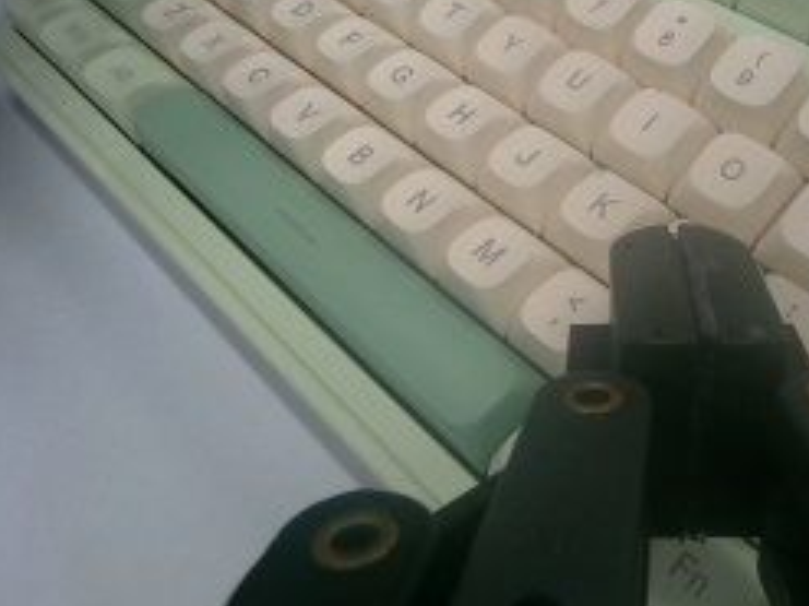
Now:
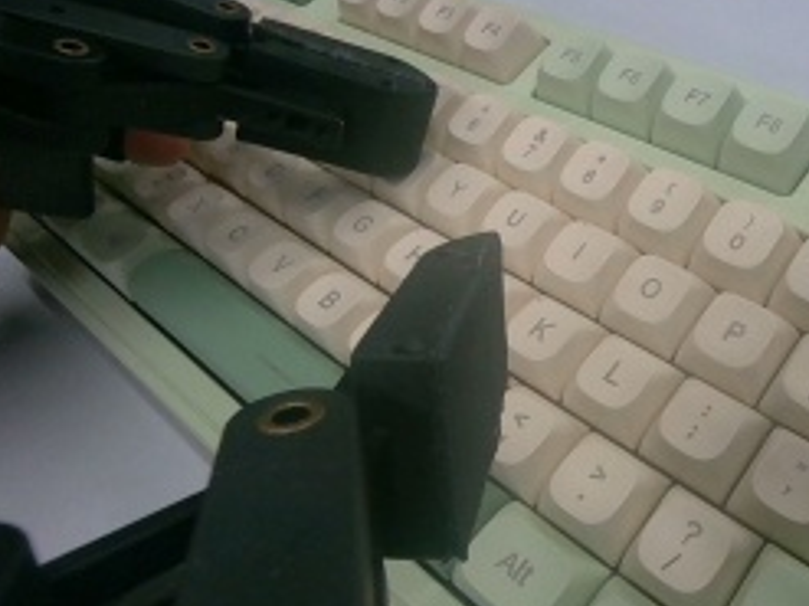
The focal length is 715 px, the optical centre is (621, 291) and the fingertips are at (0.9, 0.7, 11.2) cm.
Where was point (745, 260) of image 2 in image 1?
out of view
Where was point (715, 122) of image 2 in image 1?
out of view
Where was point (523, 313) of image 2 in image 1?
[580, 186]
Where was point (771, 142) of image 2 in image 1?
out of view
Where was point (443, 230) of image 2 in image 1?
[491, 90]
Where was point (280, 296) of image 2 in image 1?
[303, 147]
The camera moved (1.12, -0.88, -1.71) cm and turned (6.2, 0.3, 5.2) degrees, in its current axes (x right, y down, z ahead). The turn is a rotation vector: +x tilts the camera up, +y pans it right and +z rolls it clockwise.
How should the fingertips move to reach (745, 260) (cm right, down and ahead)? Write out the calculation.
In image 1: out of view, so can't triangulate
Depth by eye ≈ 14.1 cm
Right of the camera = (x - centre x) * depth / focal length = (745 - 621) * 14.1 / 715 = 2.4 cm
Down from the camera = (y - centre y) * depth / focal length = (260 - 291) * 14.1 / 715 = -0.6 cm
From the fingertips = (right, down, depth) - fingertips = (2.4, -0.6, 14.1) - (0.9, 0.7, 11.2) = (1.5, -1.3, 2.9) cm
Would closing now pinch that exact spot? no
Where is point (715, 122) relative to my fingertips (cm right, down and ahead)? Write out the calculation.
In image 1: out of view, so can't triangulate
Depth by eye ≈ 16.0 cm
Right of the camera = (x - centre x) * depth / focal length = (715 - 621) * 16.0 / 715 = 2.1 cm
Down from the camera = (y - centre y) * depth / focal length = (122 - 291) * 16.0 / 715 = -3.8 cm
From the fingertips = (right, down, depth) - fingertips = (2.1, -3.8, 16.0) - (0.9, 0.7, 11.2) = (1.2, -4.5, 4.8) cm
Would closing now pinch that exact spot? no
